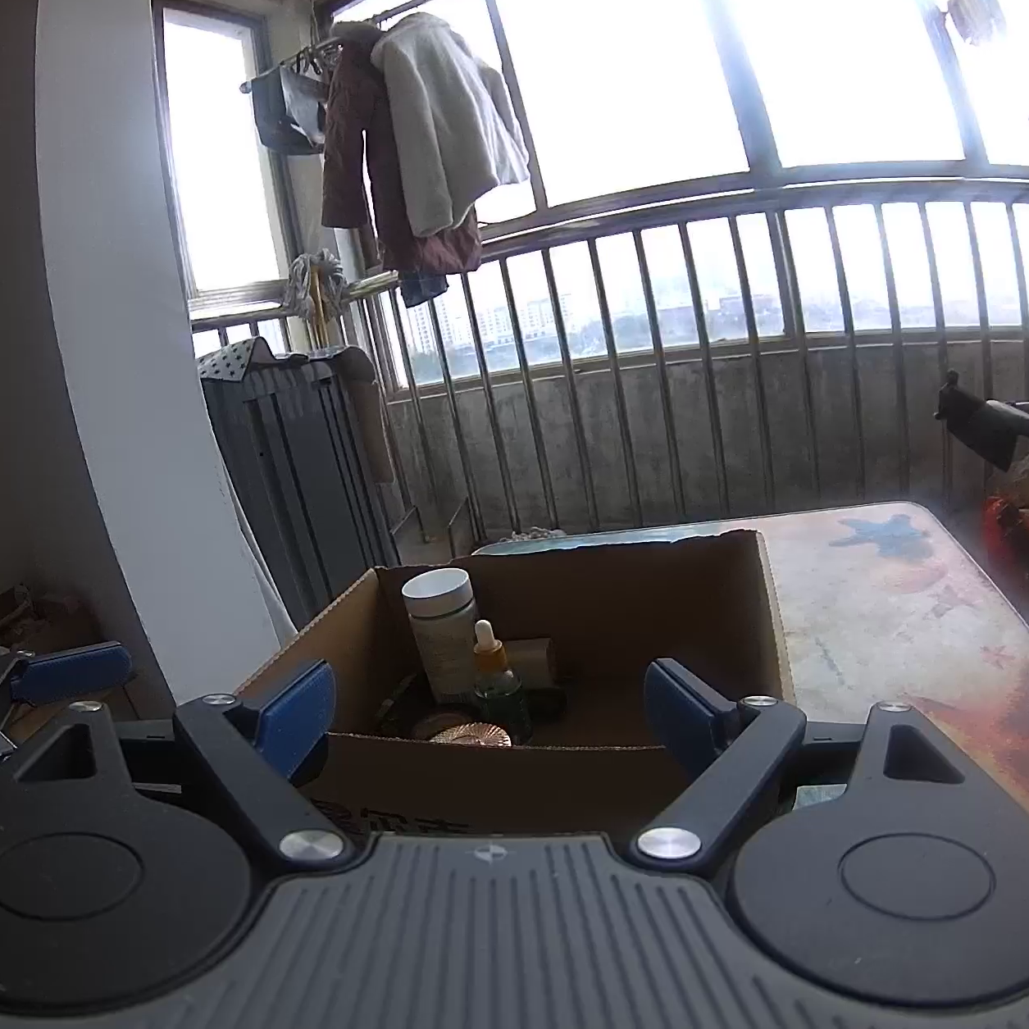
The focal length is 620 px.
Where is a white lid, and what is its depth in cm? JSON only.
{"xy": [443, 590], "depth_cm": 45.7}
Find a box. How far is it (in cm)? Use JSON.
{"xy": [694, 601], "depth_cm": 45.2}
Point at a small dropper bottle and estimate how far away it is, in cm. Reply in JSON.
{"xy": [503, 705], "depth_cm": 42.9}
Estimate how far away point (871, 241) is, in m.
1.323
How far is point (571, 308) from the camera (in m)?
1.818
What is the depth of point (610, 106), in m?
1.563
